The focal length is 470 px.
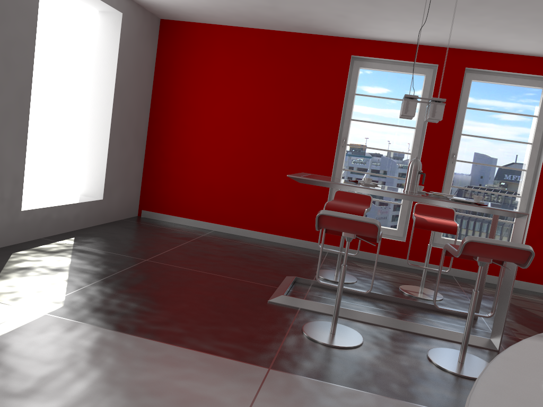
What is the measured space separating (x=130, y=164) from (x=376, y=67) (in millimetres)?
3271

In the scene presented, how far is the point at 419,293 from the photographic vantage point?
14.8 ft

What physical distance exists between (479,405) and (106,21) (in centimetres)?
558

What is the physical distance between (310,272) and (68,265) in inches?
89.1

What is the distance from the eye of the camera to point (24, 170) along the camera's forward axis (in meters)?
4.15

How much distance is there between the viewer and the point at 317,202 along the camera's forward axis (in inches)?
230

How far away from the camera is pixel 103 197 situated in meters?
5.48

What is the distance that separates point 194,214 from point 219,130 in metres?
1.15

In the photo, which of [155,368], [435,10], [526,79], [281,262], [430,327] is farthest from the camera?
[526,79]

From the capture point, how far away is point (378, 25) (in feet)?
16.2

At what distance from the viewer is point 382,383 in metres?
2.59

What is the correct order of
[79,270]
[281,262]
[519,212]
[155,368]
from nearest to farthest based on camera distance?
[155,368], [519,212], [79,270], [281,262]

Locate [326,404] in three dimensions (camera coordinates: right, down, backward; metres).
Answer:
(0.27, 0.98, -2.29)

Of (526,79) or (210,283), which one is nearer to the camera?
(210,283)

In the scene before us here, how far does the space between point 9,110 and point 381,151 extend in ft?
13.0

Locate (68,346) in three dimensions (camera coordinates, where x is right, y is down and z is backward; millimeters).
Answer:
(-1073, 754, -2482)

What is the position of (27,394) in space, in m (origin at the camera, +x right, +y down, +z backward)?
(-1.04, 0.82, -2.01)

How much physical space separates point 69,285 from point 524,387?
3233mm

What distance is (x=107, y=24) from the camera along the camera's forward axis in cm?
526

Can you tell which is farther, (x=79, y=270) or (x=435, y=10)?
(x=435, y=10)

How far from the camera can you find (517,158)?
544 centimetres

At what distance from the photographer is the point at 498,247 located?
2.72 metres

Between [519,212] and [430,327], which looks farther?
[430,327]
